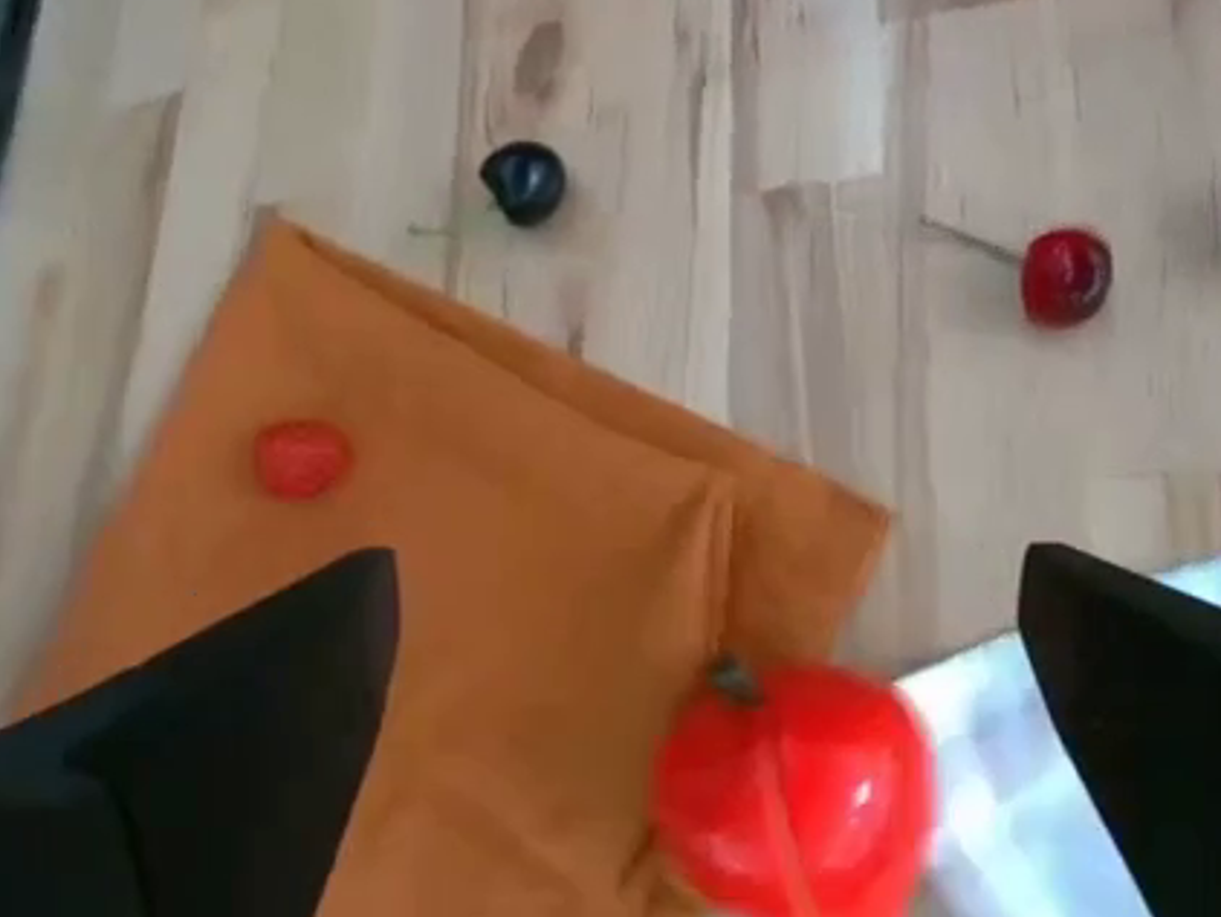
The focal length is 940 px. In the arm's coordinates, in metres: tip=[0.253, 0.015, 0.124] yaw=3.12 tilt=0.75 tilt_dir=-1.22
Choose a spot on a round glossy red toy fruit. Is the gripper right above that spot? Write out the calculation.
Round glossy red toy fruit: at (797, 768)
Spot straight below the gripper: (855, 667)
Offset right in the image: about -0.007 m
Offset up in the image: about -0.022 m
Image right, in the arm's axes = (cos(yaw), sin(yaw)) = (cos(3.12), sin(3.12)) = (-1.000, 0.022)
Image up, in the arm's axes = (-sin(yaw), cos(yaw)) = (-0.022, -1.000)
Move = offset right * image right + offset up * image up = -0.007 * (-1.000, 0.022) + (-0.022) * (-0.022, -1.000) = (0.007, 0.022) m
New position = tip + move = (0.253, 0.015) + (0.007, 0.022) = (0.260, 0.037) m
Length of the move = sqrt(0.007^2 + 0.022^2) = 0.023 m
Lined up (within 0.02 m)? 0.023 >= 0.02, so no
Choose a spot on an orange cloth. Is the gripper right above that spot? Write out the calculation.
Orange cloth: at (617, 542)
Spot straight below the gripper: (855, 667)
Offset right in the image: about -0.059 m
Offset up in the image: about 0.033 m
Image right, in the arm's axes = (cos(yaw), sin(yaw)) = (cos(3.12), sin(3.12)) = (-1.000, 0.022)
Image up, in the arm's axes = (-sin(yaw), cos(yaw)) = (-0.022, -1.000)
Move = offset right * image right + offset up * image up = -0.059 * (-1.000, 0.022) + 0.033 * (-0.022, -1.000) = (0.058, -0.034) m
New position = tip + move = (0.253, 0.015) + (0.058, -0.034) = (0.311, -0.019) m
Length of the move = sqrt(0.058^2 + (-0.034)^2) = 0.067 m
Lined up (within 0.02 m)? 0.067 >= 0.02, so no
